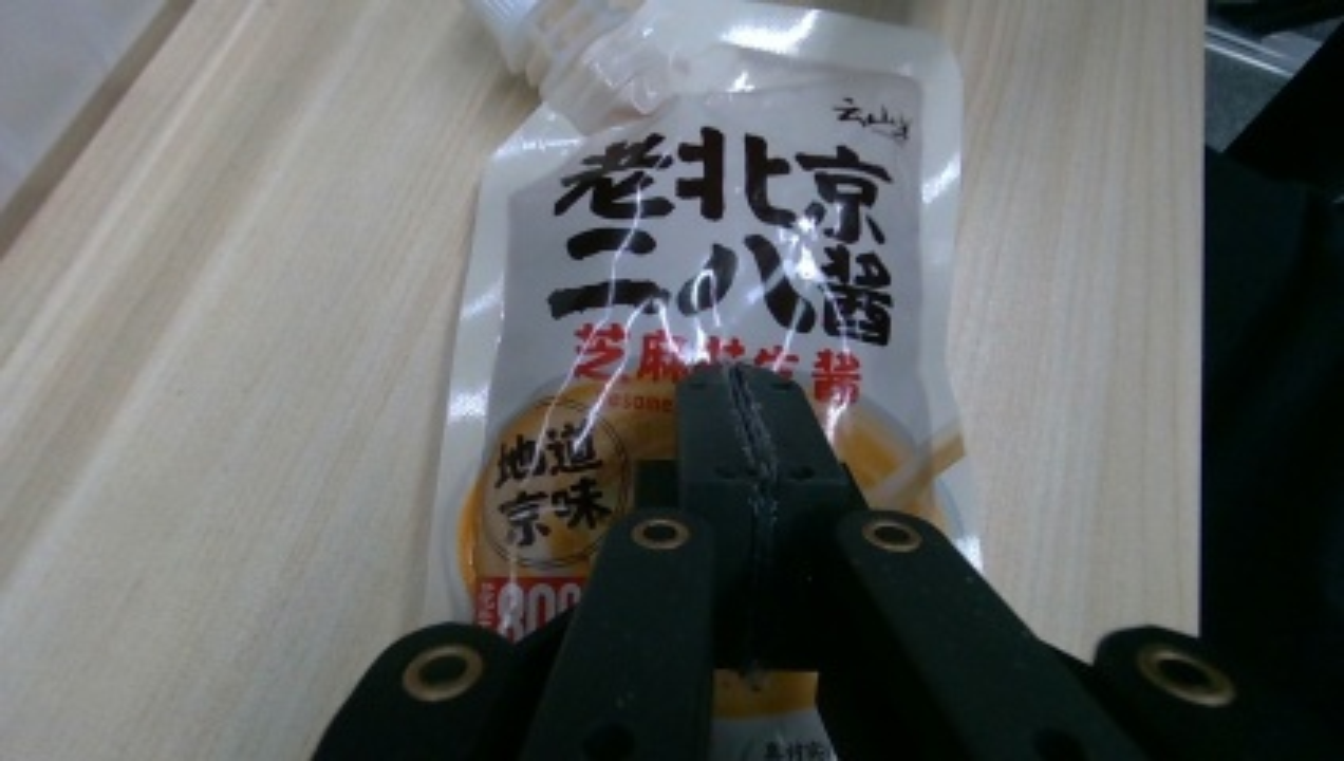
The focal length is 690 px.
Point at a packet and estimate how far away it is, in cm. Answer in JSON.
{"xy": [714, 210], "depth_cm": 11.0}
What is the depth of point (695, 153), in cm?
11.4
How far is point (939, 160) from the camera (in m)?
0.14
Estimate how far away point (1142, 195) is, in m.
0.15
